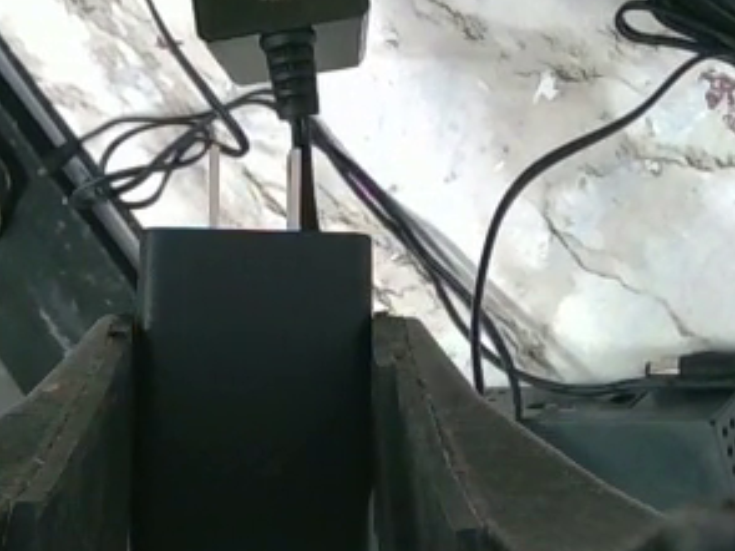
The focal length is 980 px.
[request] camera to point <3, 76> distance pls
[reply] 42.5 cm or so.
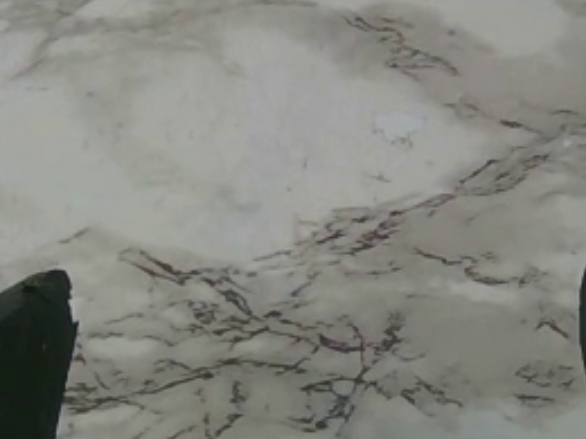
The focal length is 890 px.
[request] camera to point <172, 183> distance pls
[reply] 25.7 cm or so.
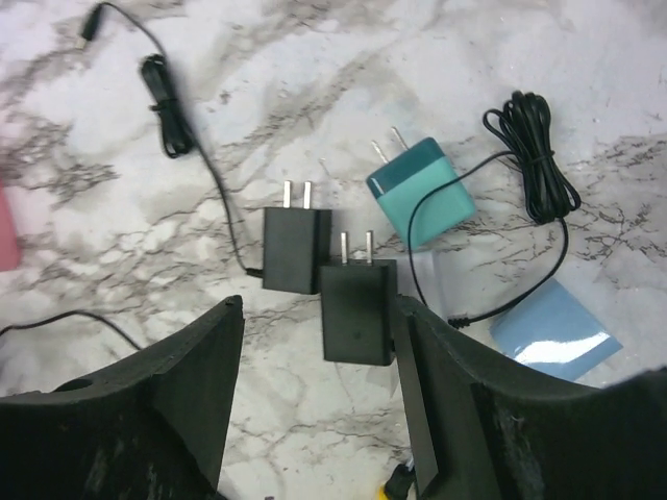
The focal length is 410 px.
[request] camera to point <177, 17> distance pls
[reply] 26.7 cm or so.
